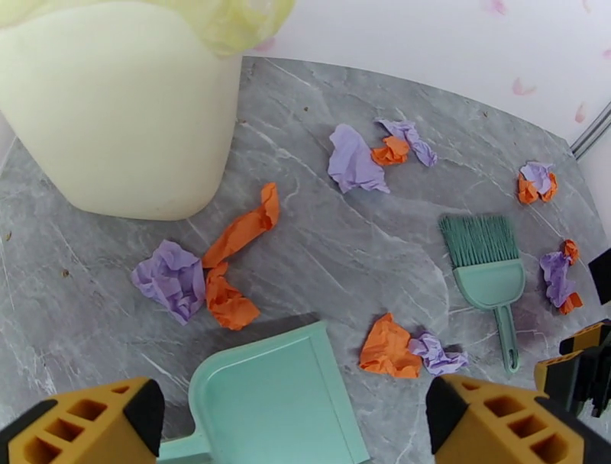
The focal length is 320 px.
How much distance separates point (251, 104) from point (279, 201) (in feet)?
0.476

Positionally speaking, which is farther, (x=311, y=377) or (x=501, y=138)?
(x=501, y=138)

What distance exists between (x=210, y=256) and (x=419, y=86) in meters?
0.423

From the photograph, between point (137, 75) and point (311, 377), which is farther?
point (311, 377)

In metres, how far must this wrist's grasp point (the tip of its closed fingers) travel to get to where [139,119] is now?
0.163

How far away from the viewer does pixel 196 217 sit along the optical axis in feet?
0.973

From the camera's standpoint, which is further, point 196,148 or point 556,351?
point 556,351

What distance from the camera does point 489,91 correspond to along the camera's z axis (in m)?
0.456

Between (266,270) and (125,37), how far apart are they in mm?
223

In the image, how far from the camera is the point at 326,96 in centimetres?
39.8

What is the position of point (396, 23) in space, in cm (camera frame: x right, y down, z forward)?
(14.2, -30.9, 36.0)

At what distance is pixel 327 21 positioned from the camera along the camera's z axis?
36.7 centimetres

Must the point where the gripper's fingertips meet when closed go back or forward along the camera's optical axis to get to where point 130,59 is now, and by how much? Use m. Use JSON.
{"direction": "forward", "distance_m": 0.025}

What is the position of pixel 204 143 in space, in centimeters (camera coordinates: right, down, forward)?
(-6.7, -6.9, 21.6)

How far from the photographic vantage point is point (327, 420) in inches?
9.30

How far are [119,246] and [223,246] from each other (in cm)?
10.5

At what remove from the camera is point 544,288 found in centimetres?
33.1

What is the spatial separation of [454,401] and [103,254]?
0.301 meters

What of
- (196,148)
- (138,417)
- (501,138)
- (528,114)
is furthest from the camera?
(528,114)

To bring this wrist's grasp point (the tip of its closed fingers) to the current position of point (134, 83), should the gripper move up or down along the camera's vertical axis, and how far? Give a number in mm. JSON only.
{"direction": "up", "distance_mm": 127}

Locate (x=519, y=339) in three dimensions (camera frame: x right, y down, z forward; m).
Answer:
(0.264, 0.119, 0.294)

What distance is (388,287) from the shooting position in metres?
0.297

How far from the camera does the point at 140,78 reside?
0.425 feet

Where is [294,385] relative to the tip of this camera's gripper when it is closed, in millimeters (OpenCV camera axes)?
(-5, 72, 154)

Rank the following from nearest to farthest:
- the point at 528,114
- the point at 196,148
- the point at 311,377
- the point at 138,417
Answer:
the point at 138,417 < the point at 196,148 < the point at 311,377 < the point at 528,114

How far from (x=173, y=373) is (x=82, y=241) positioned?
0.522ft

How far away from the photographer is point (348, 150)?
13.14 inches
